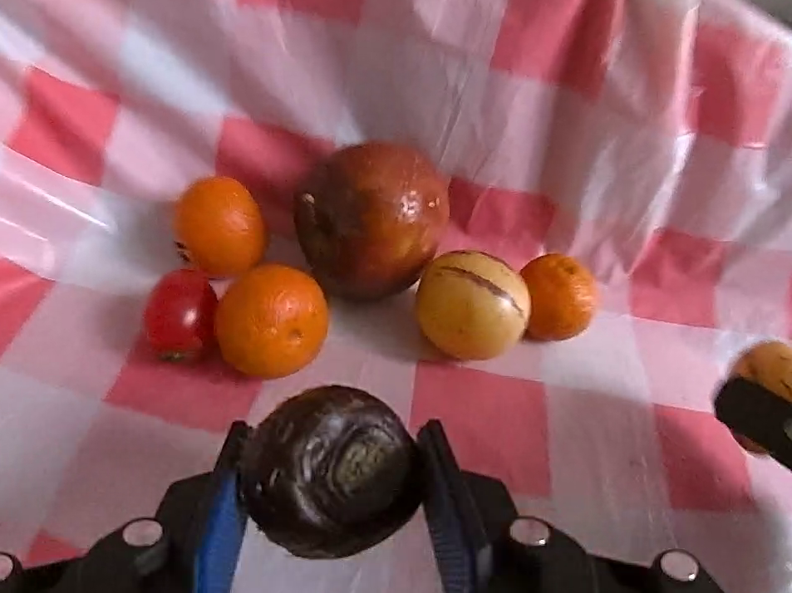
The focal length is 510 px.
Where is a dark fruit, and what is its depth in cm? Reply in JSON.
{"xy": [330, 482], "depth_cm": 9.6}
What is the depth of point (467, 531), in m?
0.078
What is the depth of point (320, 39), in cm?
19.8
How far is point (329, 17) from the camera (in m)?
0.190
